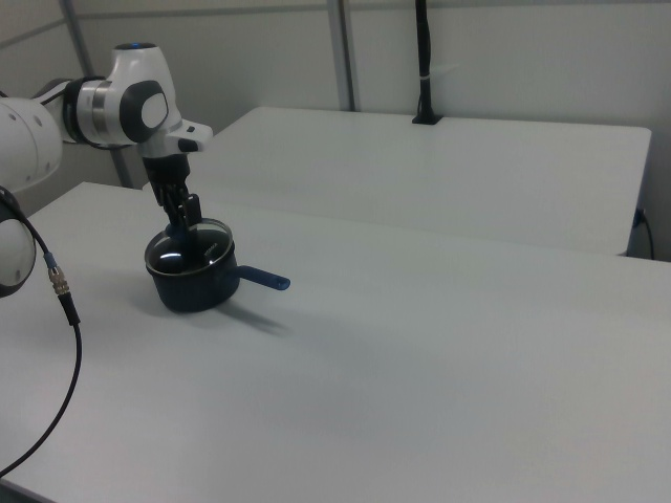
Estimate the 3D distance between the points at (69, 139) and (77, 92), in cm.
7.7
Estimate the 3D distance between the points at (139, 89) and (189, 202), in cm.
22.5
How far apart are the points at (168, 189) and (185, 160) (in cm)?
6.6
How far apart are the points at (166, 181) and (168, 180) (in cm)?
0.4
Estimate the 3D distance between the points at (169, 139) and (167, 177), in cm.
7.4
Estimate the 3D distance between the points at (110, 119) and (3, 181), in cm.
26.9
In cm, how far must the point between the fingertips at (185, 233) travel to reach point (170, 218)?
4.0
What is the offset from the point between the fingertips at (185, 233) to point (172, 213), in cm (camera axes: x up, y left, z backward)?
3.8, 2.4, 0.1
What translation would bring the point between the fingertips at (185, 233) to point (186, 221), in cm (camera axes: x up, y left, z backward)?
1.9, -1.8, 6.7
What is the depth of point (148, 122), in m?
0.97
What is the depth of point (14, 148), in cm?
71.0
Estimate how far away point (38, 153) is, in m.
0.75
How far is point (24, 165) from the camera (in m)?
0.73
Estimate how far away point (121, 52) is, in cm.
98.9
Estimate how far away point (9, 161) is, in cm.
70.6
